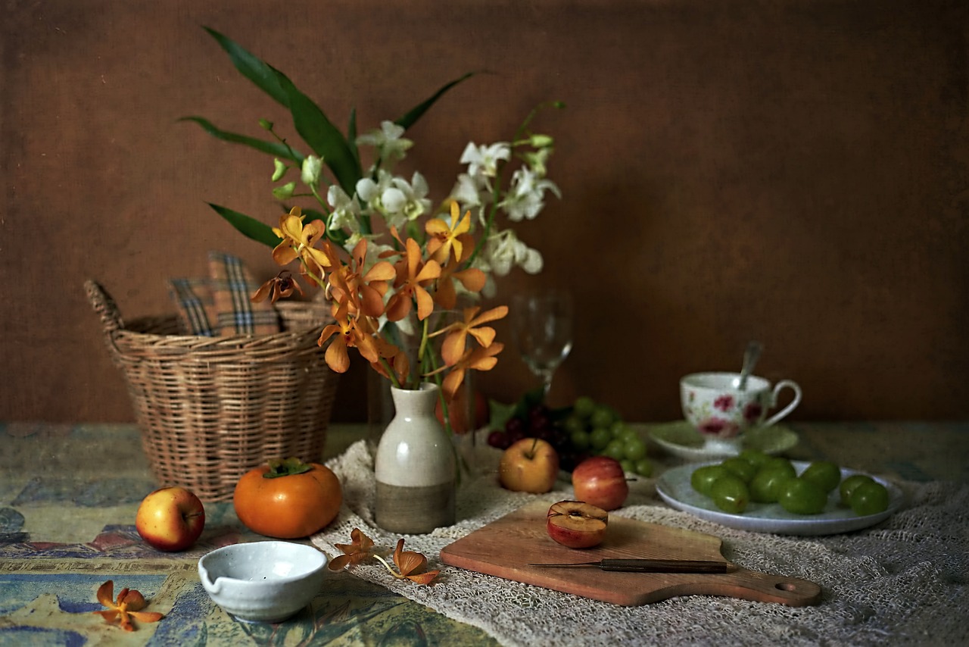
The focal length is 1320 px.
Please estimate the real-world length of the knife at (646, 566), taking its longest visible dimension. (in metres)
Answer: close to 0.161 metres
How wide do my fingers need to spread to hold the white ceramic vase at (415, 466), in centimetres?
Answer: Probably around 7.1 centimetres.
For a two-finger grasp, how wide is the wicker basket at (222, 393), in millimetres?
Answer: It's about 202 millimetres across.
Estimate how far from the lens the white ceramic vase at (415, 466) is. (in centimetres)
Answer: 117.1 centimetres or so.
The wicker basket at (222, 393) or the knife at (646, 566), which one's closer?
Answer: The knife is closer to the camera.
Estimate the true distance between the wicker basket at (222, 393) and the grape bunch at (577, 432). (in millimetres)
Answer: Just about 375 millimetres.
